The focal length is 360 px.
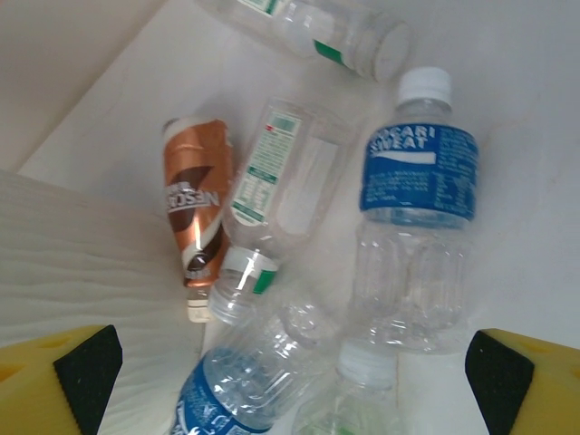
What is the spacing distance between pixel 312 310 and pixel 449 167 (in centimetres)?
14.0

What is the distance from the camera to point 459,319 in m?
0.21

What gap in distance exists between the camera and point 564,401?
63mm

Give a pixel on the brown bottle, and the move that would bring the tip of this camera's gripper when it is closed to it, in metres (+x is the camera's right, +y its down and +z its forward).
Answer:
(195,204), offset (-0.073, -0.044, 0.181)

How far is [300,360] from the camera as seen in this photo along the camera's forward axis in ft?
0.84

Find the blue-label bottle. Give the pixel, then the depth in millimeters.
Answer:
[418, 204], 179 millimeters

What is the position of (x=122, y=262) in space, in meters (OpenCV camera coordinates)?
(-0.120, 0.033, 0.257)

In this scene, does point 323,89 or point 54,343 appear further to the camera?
point 323,89

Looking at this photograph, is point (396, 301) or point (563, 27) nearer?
point (396, 301)

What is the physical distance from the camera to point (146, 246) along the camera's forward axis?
289 mm

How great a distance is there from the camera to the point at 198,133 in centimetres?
28.0

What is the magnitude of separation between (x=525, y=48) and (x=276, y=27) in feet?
0.55

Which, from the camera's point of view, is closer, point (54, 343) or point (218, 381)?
point (54, 343)

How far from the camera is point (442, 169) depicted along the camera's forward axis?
178 millimetres

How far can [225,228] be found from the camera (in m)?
0.26

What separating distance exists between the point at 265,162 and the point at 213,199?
6.6 centimetres

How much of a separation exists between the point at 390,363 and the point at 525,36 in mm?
219

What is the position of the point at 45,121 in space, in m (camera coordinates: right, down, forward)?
(-0.352, -0.139, 0.512)

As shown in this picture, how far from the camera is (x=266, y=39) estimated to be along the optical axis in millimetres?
334
